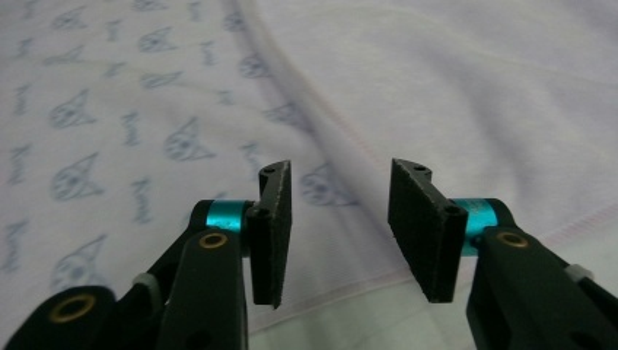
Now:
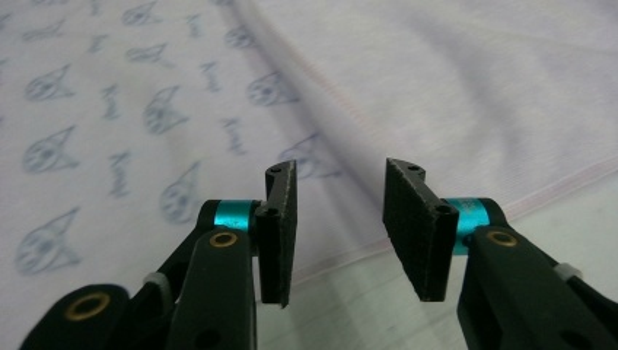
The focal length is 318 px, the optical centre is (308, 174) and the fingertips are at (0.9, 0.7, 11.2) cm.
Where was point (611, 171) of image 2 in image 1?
out of view
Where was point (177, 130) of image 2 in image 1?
[195, 158]
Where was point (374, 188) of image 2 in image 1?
[382, 223]
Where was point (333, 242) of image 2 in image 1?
[344, 274]
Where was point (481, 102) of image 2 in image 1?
[493, 139]
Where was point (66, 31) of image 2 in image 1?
[85, 57]
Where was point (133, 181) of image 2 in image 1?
[155, 208]
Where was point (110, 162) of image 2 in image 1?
[133, 189]
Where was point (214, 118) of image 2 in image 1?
[231, 148]
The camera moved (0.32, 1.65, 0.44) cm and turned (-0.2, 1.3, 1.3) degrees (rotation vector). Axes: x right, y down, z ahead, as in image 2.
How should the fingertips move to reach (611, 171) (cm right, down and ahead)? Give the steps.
In image 1: out of view, so can't triangulate
Depth ≈ 14.9 cm
Right of the camera = (x − centre x) × depth ÷ focal length = (611 − 308) × 14.9 ÷ 318 = 14.2 cm
Down from the camera = (y − centre y) × depth ÷ focal length = (171 − 174) × 14.9 ÷ 318 = -0.1 cm
Offset = (right, down, depth) − fingertips = (14.2, -0.1, 14.9) − (0.9, 0.7, 11.2) = (13.3, -0.8, 3.7) cm
Between the fingers? no
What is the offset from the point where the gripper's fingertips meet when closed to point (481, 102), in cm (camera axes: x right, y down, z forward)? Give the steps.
In image 1: (493, 139)
Lens distortion: small
Without the rotation = (493, 139) rotated by (0.2, -1.3, -1.3) degrees = (483, 134)
Disparity in y = 134 − 102 = 32 px
Pixels from centre = 134 − 174 = -40 px
Depth = (focal length × move down − pixels from centre × move ahead) ÷ disparity = (318 × 1.65 − (-40) × 0.44) ÷ 32 = (524.7 − (-17.6)) ÷ 32 = 542.3 ÷ 32 = 16.9 cm
Right of the camera = (x − centre x) × depth ÷ focal length = (481 − 308) × 16.9 ÷ 318 = 9.2 cm
Down from the camera = (y − centre y) × depth ÷ focal length = (102 − 174) × 16.9 ÷ 318 = -3.8 cm
Offset = (right, down, depth) − fingertips = (9.2, -3.8, 16.9) − (0.9, 0.7, 11.2) = (8.3, -4.5, 5.7) cm
Between the fingers? no
